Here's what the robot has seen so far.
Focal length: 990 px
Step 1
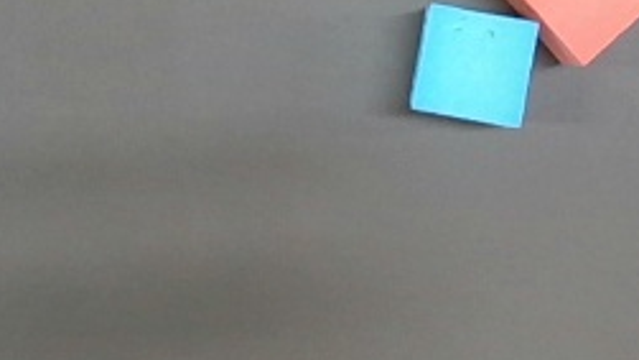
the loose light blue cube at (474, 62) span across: 63 millimetres
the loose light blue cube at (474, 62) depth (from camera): 537 millimetres
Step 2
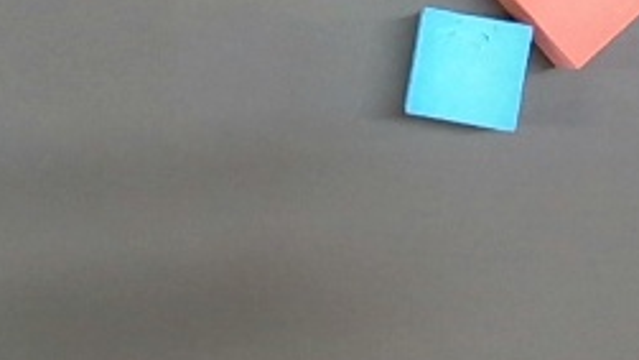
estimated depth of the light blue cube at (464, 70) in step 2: 538 millimetres
